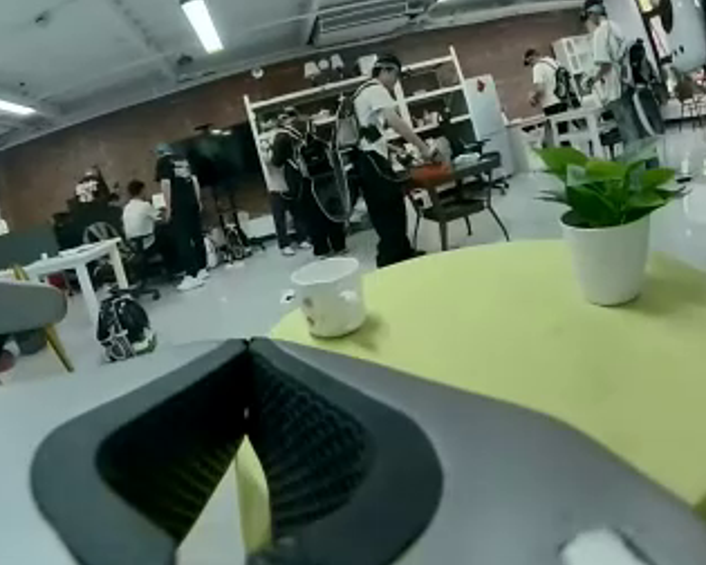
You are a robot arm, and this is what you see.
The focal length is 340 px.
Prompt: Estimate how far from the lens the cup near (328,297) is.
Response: Approx. 46.3 centimeters

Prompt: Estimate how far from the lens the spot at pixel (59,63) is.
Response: Approx. 227.3 centimeters

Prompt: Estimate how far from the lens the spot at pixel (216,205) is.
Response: Approx. 422.0 centimeters

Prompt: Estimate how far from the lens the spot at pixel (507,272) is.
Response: Approx. 54.7 centimeters

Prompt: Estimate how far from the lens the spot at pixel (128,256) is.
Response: Approx. 279.8 centimeters

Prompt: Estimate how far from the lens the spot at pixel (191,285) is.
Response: Approx. 315.8 centimeters

